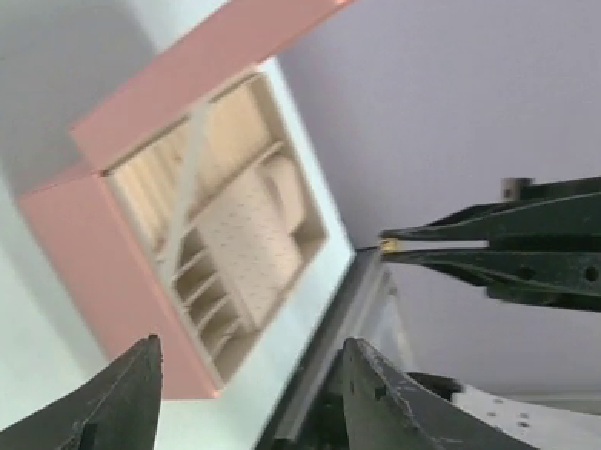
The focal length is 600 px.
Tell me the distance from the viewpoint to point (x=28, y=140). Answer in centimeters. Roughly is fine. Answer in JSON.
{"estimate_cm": 40}
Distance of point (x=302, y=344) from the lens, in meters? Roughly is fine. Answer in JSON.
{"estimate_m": 0.67}
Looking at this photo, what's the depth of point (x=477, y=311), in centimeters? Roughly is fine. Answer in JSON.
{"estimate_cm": 91}
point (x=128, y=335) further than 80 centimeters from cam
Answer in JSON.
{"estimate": false}
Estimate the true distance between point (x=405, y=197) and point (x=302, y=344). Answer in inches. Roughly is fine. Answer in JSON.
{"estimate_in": 11}
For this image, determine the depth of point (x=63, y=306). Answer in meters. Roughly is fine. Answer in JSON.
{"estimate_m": 0.40}
